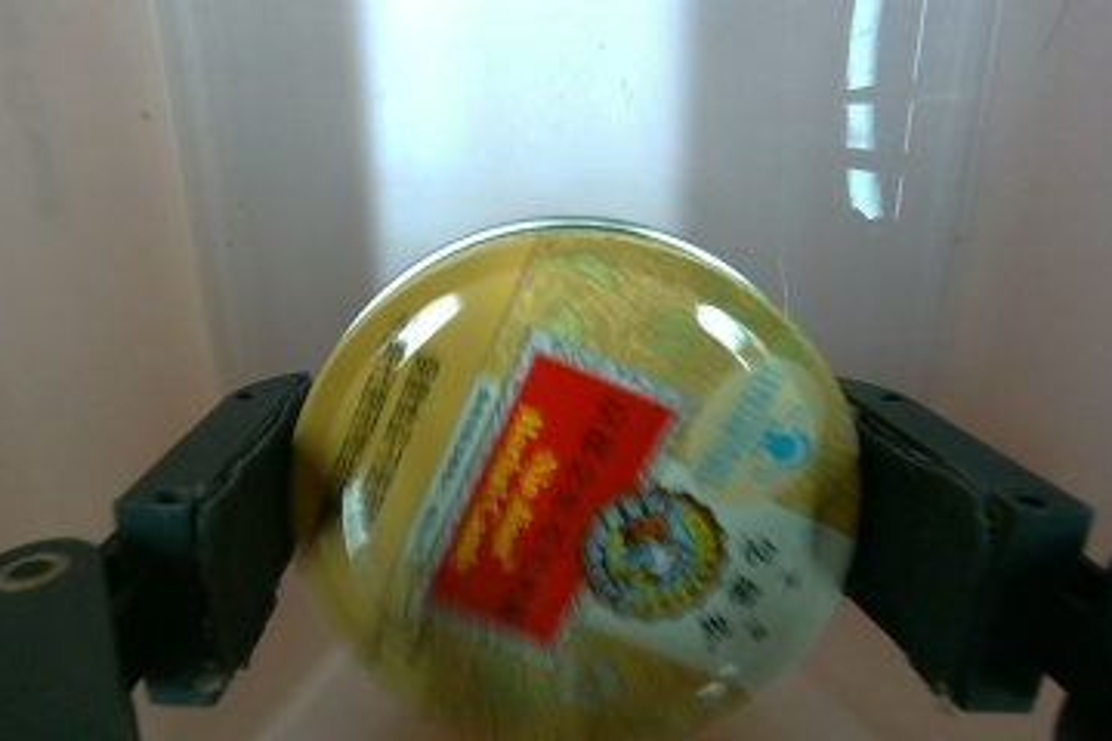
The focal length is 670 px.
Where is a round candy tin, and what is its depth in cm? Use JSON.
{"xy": [576, 486], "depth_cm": 7.0}
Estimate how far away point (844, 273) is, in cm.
12.4
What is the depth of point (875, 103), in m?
0.115
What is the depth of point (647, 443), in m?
0.069
